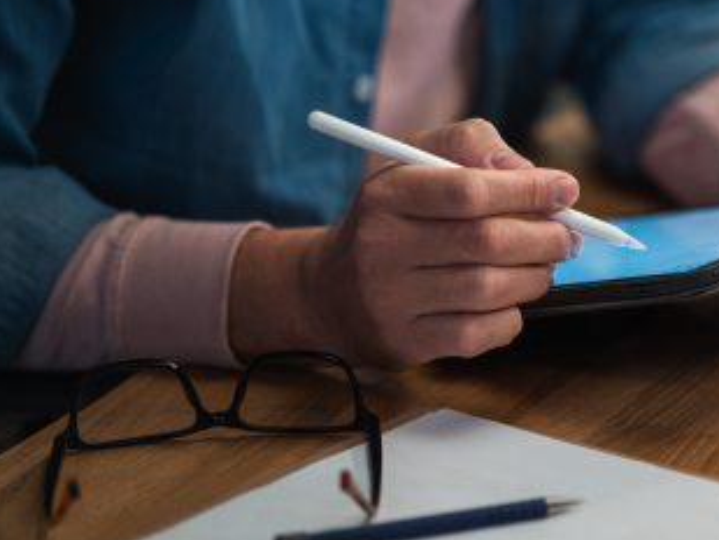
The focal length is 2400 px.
[INFO] the eyeglasses @ 236,417–the blue pen @ 413,529 distance (cm): 14
[INFO] the blue pen @ 413,529 range from camera (cm): 100
[INFO] depth to the eyeglasses @ 236,417 (cm): 111
[INFO] farther from camera (the spot at 454,57 vs the spot at 543,441): spot at 454,57
[INFO] the spot at 401,19 / the spot at 454,57 distance (cm): 7
[INFO] the spot at 401,19 camera depth (cm): 141
[INFO] depth reading for the spot at 706,94 (cm): 145
